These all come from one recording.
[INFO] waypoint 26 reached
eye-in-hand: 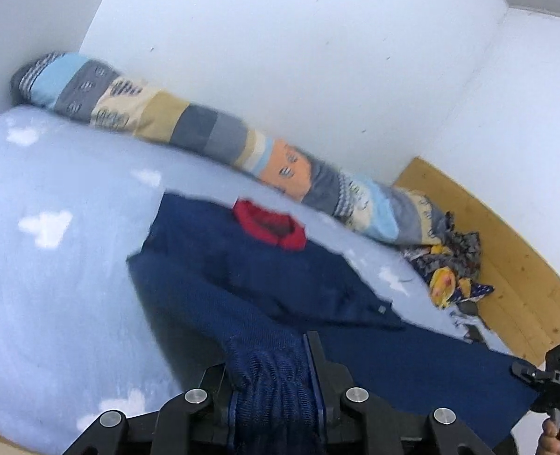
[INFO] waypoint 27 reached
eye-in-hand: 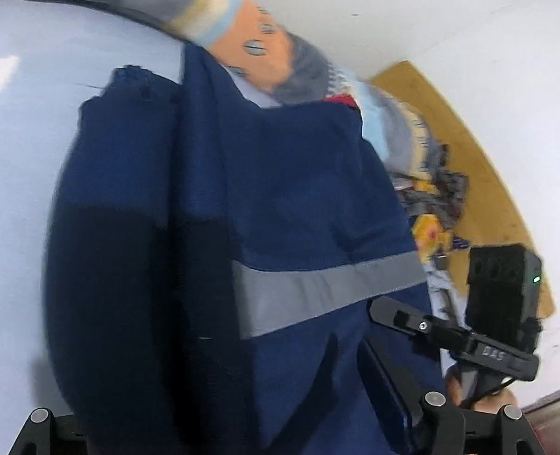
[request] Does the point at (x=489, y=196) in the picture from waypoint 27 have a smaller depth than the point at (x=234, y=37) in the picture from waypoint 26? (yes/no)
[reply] Yes.
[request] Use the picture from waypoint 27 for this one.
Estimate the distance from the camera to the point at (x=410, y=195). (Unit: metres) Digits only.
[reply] 0.744
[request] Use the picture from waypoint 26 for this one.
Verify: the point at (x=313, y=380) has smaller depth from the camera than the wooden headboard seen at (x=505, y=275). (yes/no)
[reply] Yes.
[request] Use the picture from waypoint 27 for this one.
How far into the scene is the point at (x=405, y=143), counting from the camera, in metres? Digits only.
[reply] 0.664
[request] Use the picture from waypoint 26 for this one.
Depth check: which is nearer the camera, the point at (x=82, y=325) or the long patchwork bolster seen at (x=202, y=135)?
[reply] point at (x=82, y=325)
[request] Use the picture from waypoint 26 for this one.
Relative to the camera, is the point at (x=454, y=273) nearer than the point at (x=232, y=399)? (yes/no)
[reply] No.
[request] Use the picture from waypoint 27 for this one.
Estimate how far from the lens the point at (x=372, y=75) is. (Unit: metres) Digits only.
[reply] 1.174
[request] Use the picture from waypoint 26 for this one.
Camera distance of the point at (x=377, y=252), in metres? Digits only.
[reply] 0.957
